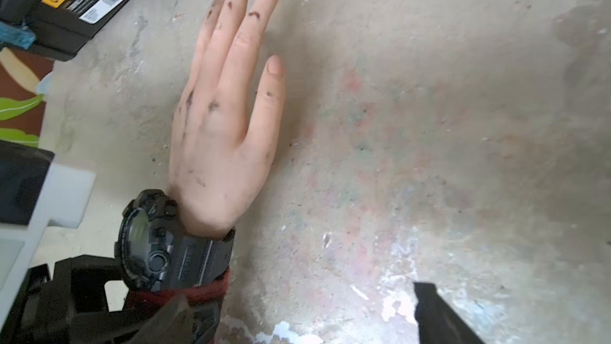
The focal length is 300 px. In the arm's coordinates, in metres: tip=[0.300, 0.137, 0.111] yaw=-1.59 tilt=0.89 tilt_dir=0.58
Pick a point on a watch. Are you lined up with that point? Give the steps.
Watch: pixel (173, 240)
Where the gripper would land if it went straight down: (405, 268)
Offset right in the picture ≈ -0.107 m
Offset up in the picture ≈ 0.015 m
Picture right, in the arm's axes = (cos(yaw), sin(yaw)) = (cos(-1.59), sin(-1.59)) = (-0.019, -1.000)
Picture up, in the arm's axes = (-sin(yaw), cos(yaw)) = (1.000, -0.019)
Move = offset right * picture right + offset up * picture up = -0.107 * (-0.019, -1.000) + 0.015 * (1.000, -0.019) = (0.017, 0.107) m
New position = tip + move = (0.300, 0.137) + (0.017, 0.107) = (0.317, 0.244) m
Distance to move = sqrt(0.017^2 + 0.107^2) = 0.108 m
Lined up (within 0.02 m)? 0.108 >= 0.02, so no
